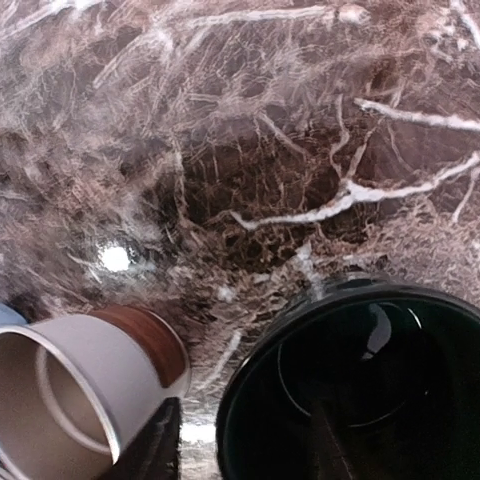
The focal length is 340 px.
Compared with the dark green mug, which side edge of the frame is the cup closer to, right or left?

left

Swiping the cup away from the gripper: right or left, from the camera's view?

left

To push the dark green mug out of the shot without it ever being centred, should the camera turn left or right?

left

